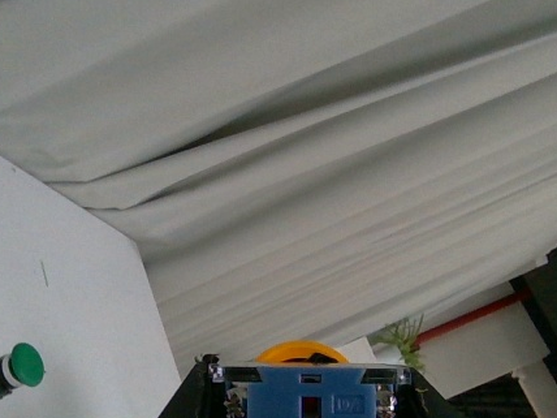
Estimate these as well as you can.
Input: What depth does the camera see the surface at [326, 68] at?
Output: About 71.6 cm.
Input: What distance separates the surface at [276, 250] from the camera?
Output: The surface at [276, 250] sits about 117.6 cm away.
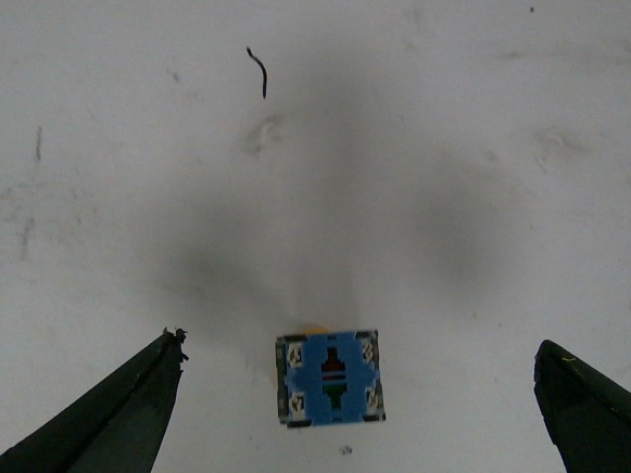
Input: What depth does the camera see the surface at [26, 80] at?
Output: About 24.2 cm.
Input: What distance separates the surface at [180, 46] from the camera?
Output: The surface at [180, 46] sits about 25.5 cm away.
